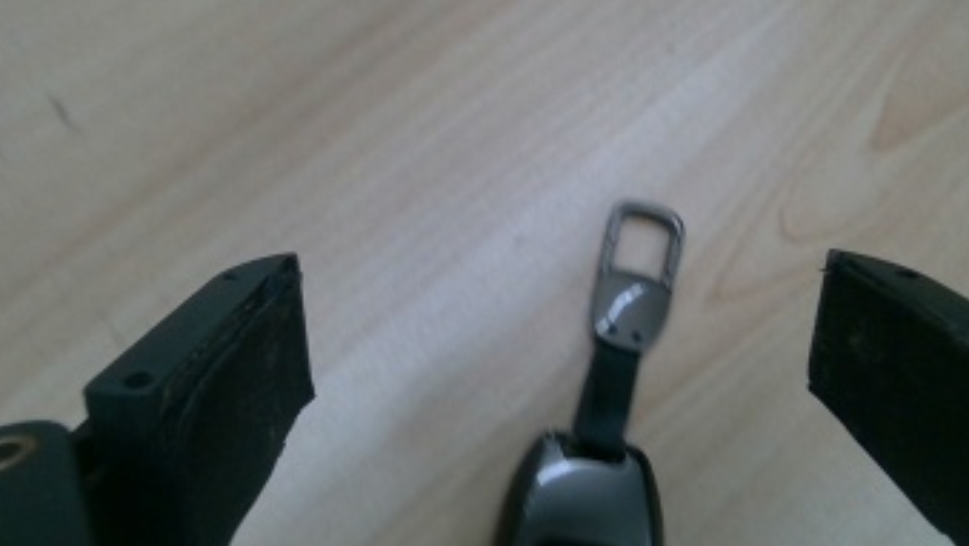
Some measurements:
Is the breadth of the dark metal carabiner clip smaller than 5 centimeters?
yes

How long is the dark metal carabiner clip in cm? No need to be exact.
4 centimeters

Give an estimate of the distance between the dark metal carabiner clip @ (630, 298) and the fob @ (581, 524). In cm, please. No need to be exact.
6 centimeters

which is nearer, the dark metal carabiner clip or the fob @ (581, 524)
the fob

